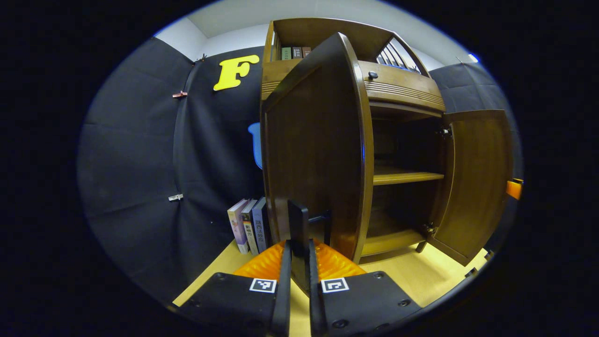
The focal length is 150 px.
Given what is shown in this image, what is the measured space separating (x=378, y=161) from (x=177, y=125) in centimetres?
115.1

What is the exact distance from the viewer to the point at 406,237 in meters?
0.411

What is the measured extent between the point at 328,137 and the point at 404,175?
36.3 cm

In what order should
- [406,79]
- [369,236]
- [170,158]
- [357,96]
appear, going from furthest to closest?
[170,158], [369,236], [406,79], [357,96]

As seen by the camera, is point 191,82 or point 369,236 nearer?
point 369,236

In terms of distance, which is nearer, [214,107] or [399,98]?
[399,98]

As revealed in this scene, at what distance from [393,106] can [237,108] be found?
75.7cm

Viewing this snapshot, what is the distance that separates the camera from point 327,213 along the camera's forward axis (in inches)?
5.42

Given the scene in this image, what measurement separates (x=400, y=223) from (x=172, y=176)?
4.028 feet

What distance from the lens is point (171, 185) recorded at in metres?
0.634

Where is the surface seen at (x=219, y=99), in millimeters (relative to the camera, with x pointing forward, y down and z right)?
(702, -481, -469)

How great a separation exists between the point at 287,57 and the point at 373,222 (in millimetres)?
935

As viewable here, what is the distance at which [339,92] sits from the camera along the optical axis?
0.357 feet

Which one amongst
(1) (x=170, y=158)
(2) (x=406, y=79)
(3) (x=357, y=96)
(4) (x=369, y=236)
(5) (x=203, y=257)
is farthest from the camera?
(5) (x=203, y=257)

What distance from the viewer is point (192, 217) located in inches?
29.23

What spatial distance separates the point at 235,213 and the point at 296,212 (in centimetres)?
48.1

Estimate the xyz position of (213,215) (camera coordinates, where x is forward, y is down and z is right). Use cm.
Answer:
(81.3, 32.7, -55.3)

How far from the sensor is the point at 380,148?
64.5 centimetres

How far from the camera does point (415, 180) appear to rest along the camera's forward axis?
321mm

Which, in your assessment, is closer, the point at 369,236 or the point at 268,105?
the point at 268,105

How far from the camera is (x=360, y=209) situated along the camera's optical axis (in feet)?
0.346

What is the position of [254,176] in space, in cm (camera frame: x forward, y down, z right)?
(79.3, 3.3, -24.1)

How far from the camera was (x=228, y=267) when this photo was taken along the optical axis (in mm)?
415
